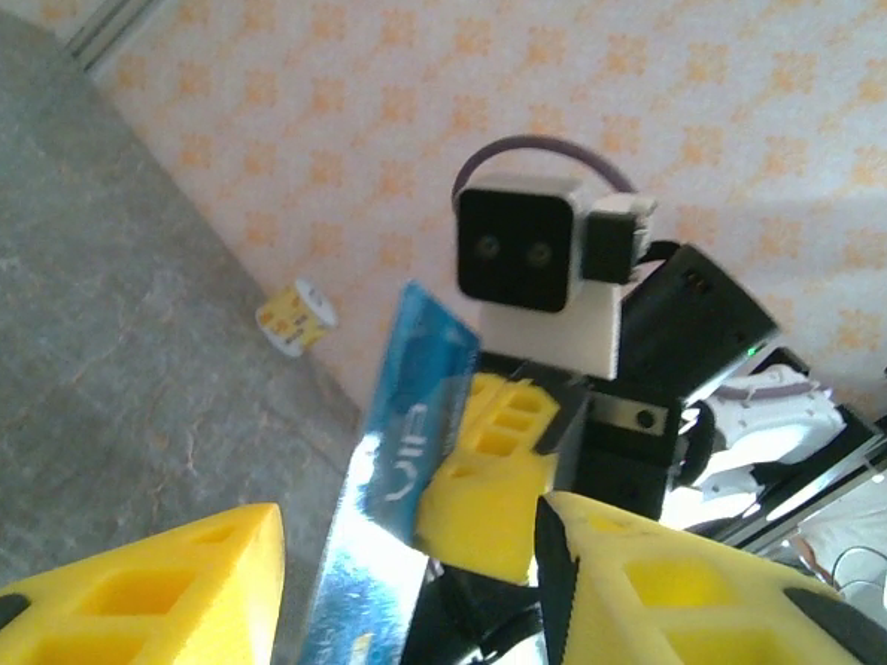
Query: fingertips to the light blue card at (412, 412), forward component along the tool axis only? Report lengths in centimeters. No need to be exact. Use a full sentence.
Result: The approach depth from the fingertips to the light blue card at (412, 412) is about 4 cm.
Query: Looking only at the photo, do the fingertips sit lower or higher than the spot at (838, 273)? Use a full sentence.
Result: The fingertips are lower in the photo.
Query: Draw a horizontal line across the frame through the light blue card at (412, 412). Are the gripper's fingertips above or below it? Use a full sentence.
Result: The gripper's fingertips appear below the light blue card at (412, 412) in the frame.
